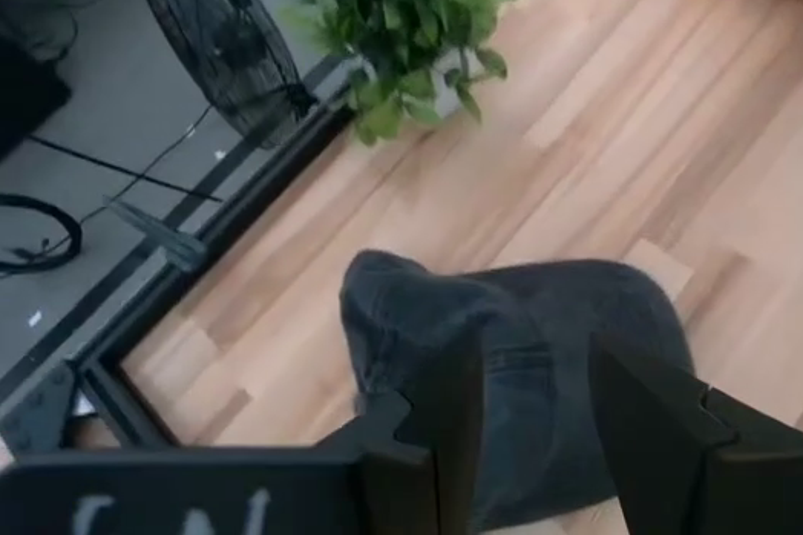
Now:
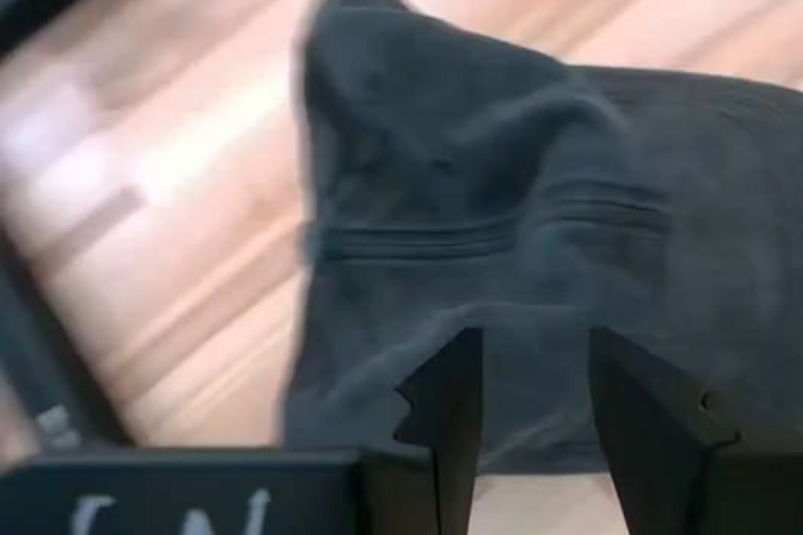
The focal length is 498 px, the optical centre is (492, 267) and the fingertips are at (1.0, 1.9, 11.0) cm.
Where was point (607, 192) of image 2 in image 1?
[514, 355]
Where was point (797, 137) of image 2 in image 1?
[614, 297]
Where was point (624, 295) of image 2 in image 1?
[534, 410]
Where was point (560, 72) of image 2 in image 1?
[482, 291]
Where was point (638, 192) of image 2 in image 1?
[530, 352]
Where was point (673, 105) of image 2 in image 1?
[548, 291]
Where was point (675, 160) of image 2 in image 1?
[551, 323]
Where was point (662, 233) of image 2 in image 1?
[548, 366]
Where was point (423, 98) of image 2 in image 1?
[412, 319]
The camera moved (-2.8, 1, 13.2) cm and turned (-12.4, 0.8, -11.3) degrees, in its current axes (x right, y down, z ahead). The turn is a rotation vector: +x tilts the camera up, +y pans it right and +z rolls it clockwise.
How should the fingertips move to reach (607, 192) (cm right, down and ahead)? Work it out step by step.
Same point in image 1: (514, 355)
Lens distortion: small
Corrected for the turn = (514, 355) rotated by (12.4, -0.8, 11.3) degrees = (500, 249)
Disparity in x = 500 − 607 = -107 px
Pixels from centre = 500 − 492 = 8 px
Depth = (focal length × move right − pixels from centre × move ahead) / disparity = (498 × (-2.8) − 8 × 13.2) / (-107) = (-1394.4 − 105.6) / (-107) = -1500 / (-107) = 14.0 cm
Right of the camera = (x − centre x) × depth / focal length = (607 − 492) × 14.0 / 498 = 3.2 cm
Down from the camera = (y − centre y) × depth / focal length = (192 − 267) × 14.0 / 498 = -2.1 cm
Offset = (right, down, depth) − fingertips = (3.2, -2.1, 14.0) − (1.0, 1.9, 11.0) = (2.2, -4.0, 3.0) cm
Is that point where the fingertips would close? no
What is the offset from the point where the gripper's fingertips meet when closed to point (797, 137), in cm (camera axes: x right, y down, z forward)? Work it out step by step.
Same point in image 1: (614, 297)
Lens distortion: small
Corrected for the turn = (614, 297) rotated by (12.4, -0.8, 11.3) degrees = (610, 212)
Disparity in x = 610 − 797 = -187 px
Pixels from centre = 610 − 492 = 118 px
Depth = (focal length × move right − pixels from centre × move ahead) / disparity = (498 × (-2.8) − 118 × 13.2) / (-187) = (-1394.4 − 1557.6) / (-187) = -2952 / (-187) = 15.8 cm
Right of the camera = (x − centre x) × depth / focal length = (797 − 492) × 15.8 / 498 = 9.7 cm
Down from the camera = (y − centre y) × depth / focal length = (137 − 267) × 15.8 / 498 = -4.1 cm
Offset = (right, down, depth) − fingertips = (9.7, -4.1, 15.8) − (1.0, 1.9, 11.0) = (8.7, -6.0, 4.8) cm
Is that point where the fingertips would close? no
